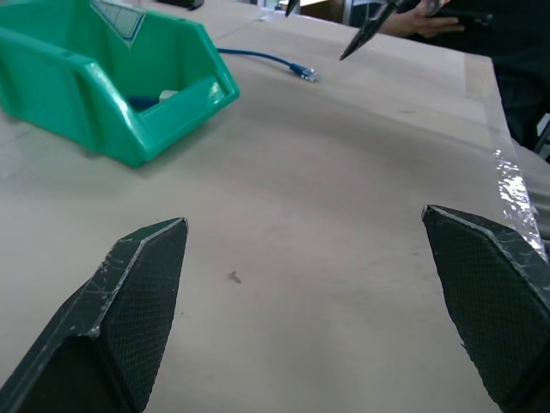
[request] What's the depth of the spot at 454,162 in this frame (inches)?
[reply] ~11.8 inches
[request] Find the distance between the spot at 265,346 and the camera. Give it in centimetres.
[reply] ~15.5 centimetres
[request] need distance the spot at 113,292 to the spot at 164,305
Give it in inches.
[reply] ~0.9 inches
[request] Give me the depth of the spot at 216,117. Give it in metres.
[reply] ~0.319 metres
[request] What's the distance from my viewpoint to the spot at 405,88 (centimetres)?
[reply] ~42.4 centimetres
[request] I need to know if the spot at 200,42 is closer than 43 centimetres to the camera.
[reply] yes
